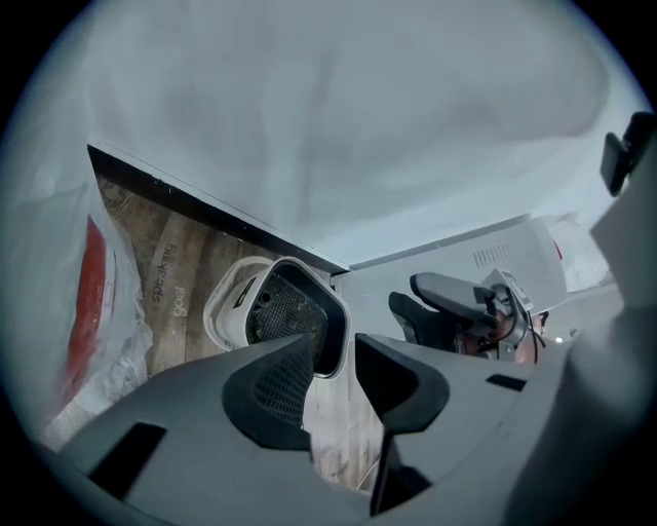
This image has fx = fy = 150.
What's the range from the camera to the surface at (308, 197)? Use mm. Roughly is fine.
about 283 millimeters

Checking: how far is the surface at (290, 242) from my camera right now? Use mm. Roughly is fine.
about 421 millimeters

Distance of the surface at (214, 273) from camera < 800 millimeters?
yes

From the camera's point of view, how much farther is the surface at (427, 270) than the surface at (447, 195)? Use mm. Roughly is fine.
about 178 millimeters

